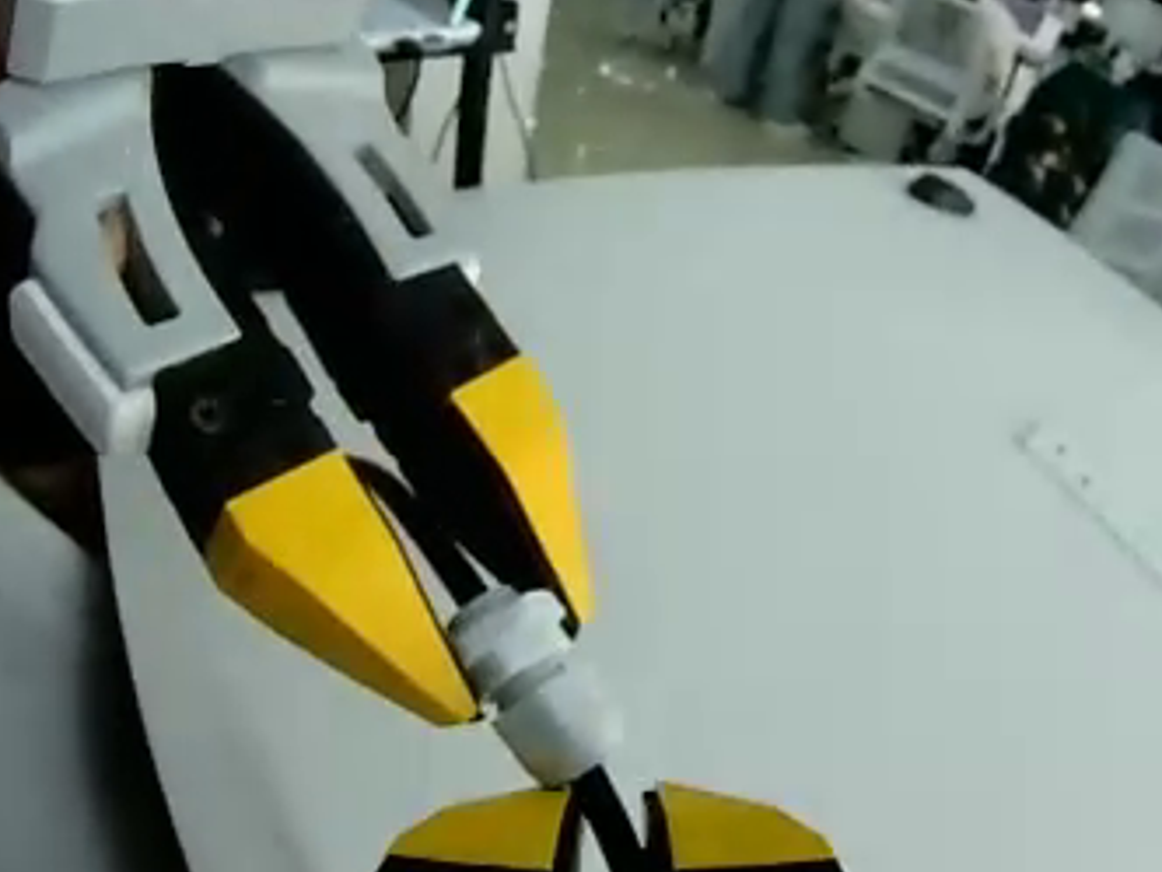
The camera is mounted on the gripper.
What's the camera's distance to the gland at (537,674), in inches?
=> 4.4 inches
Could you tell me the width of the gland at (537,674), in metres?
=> 0.017 metres
